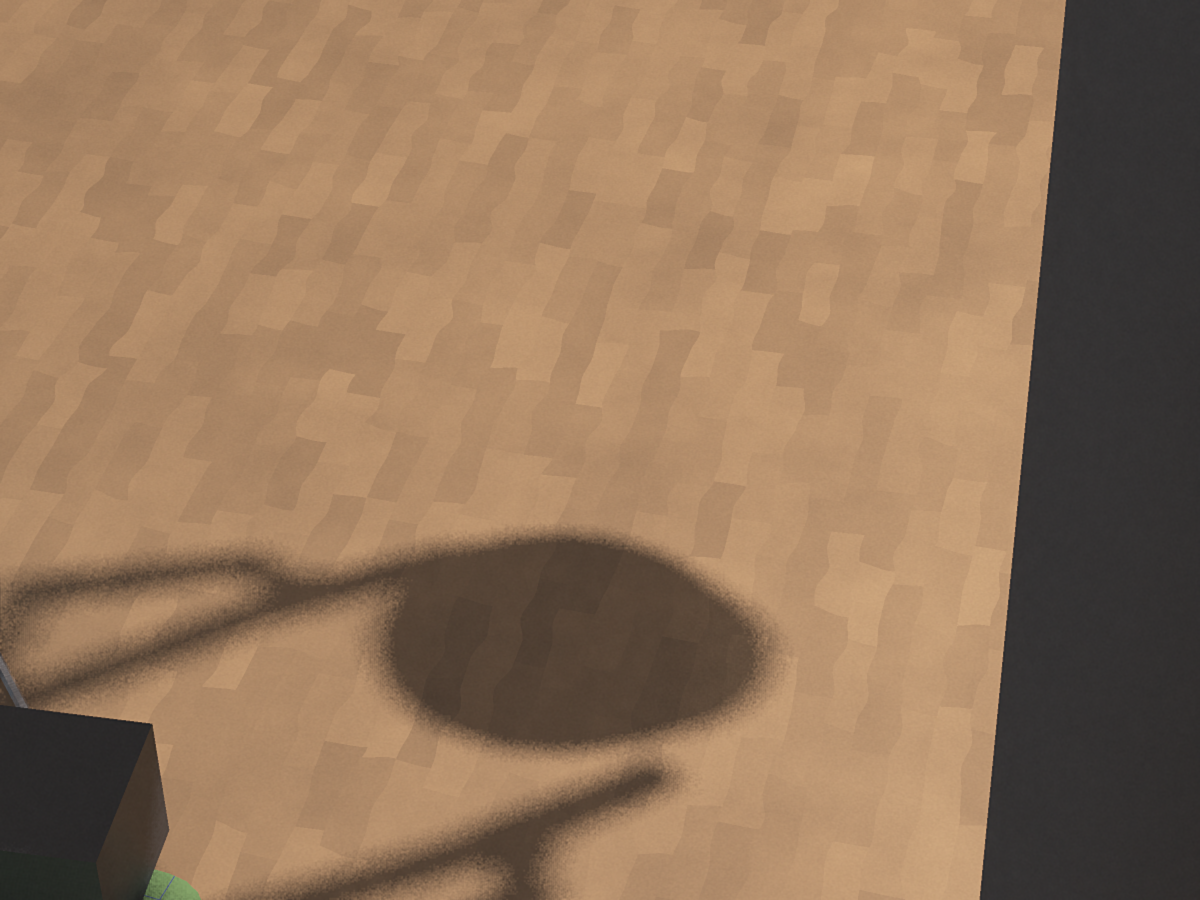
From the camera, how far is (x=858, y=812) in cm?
73.4

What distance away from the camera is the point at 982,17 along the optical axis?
1046mm

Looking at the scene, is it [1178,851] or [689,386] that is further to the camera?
[689,386]

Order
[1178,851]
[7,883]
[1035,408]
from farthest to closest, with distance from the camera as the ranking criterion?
[7,883], [1178,851], [1035,408]

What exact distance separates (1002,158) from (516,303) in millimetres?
193

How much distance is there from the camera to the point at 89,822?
676mm

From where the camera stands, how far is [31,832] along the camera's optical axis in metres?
0.67

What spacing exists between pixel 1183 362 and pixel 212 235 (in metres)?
0.71

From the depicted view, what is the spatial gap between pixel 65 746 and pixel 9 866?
0.121ft

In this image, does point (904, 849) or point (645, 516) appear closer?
point (904, 849)

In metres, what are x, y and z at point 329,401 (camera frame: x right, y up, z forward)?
(-0.087, 0.016, 0.869)

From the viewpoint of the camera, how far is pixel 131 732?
27.56 inches

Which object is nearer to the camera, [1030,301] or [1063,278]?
[1063,278]

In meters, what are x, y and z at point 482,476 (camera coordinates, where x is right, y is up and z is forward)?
(-0.037, -0.008, 0.841)

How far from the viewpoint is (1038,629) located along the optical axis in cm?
30.4

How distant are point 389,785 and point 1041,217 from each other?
0.34m

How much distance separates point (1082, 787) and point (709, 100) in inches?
27.93

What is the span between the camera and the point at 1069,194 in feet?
0.84

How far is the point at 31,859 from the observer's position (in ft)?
2.20

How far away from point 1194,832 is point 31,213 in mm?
704

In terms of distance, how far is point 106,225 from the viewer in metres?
0.94

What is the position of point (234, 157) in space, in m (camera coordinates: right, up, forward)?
(-0.132, 0.105, 0.975)

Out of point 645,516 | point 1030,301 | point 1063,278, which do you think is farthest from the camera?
point 1030,301
